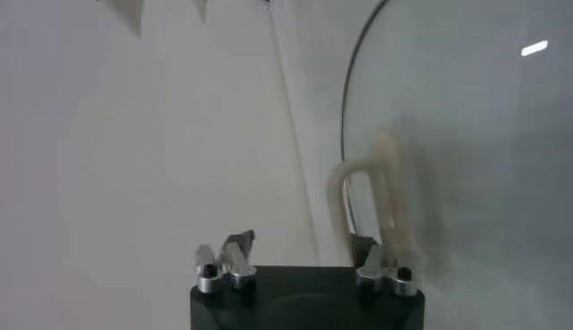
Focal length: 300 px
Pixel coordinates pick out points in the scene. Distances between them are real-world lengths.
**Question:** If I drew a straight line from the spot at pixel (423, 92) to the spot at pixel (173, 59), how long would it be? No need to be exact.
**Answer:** 19 inches

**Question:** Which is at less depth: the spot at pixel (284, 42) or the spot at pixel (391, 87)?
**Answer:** The spot at pixel (391, 87)

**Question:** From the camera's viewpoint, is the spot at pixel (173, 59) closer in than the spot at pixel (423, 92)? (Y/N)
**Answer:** N

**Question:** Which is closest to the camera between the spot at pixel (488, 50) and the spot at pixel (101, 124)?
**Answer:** The spot at pixel (488, 50)

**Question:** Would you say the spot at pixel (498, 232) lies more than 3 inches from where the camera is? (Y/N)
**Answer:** Y

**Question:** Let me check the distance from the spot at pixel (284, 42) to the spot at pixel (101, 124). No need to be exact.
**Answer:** 14 inches

